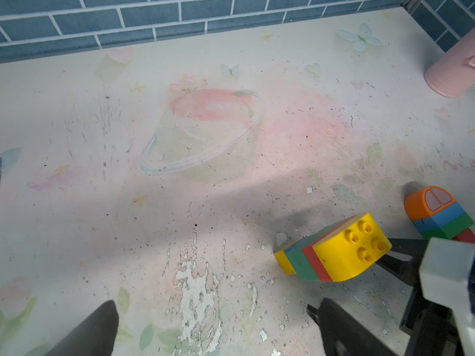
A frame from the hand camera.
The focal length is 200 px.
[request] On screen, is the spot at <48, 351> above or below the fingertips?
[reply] below
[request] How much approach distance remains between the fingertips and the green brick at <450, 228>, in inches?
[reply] 7.6 in
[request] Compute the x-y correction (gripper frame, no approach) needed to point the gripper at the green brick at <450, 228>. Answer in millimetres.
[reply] 361 mm right and 109 mm down
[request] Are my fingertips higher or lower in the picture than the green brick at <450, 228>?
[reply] lower
